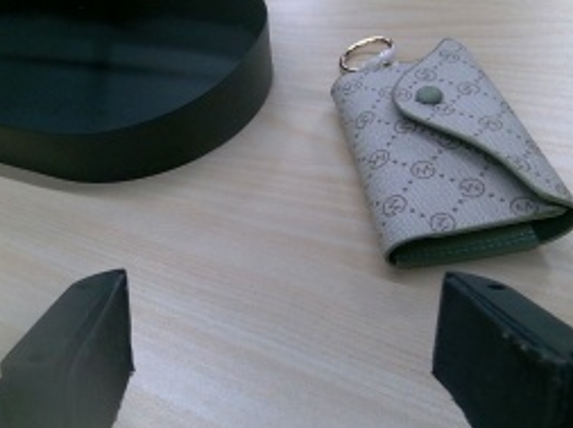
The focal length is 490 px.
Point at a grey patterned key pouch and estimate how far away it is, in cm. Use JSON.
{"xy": [467, 195], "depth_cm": 17.2}
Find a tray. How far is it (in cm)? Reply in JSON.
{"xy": [84, 91], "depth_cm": 28.6}
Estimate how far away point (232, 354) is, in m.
0.172
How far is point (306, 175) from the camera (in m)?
0.219
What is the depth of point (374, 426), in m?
0.150
